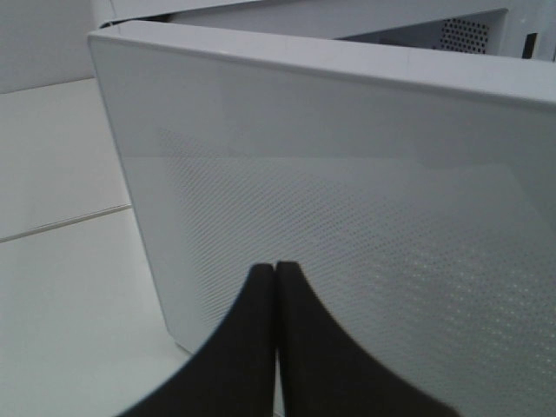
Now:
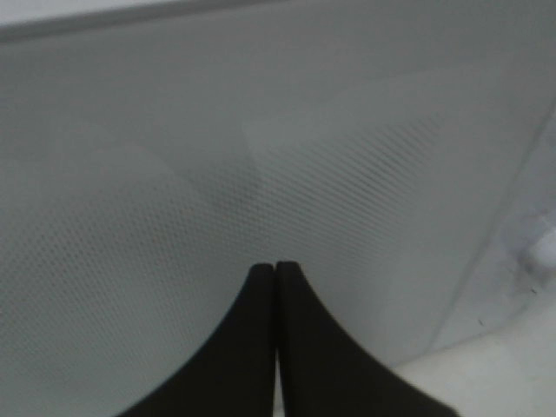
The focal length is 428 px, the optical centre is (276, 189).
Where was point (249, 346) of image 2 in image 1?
on the gripper
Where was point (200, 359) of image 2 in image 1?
on the gripper
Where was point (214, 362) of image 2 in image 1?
on the gripper
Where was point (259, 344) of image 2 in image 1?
on the gripper
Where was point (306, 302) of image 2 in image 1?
on the gripper
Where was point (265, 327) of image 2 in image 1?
on the gripper
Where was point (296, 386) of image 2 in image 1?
on the gripper
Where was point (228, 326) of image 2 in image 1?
on the gripper
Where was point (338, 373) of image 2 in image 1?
on the gripper
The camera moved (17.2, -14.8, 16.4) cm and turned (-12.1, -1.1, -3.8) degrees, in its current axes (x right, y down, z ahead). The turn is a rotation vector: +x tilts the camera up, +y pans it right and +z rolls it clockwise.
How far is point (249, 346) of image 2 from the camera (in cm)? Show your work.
In image 1: it moves with the camera, so can't triangulate
Depth by eye ~ 7.8 cm
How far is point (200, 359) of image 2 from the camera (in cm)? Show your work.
In image 1: it moves with the camera, so can't triangulate
Depth by eye ~ 7.5 cm
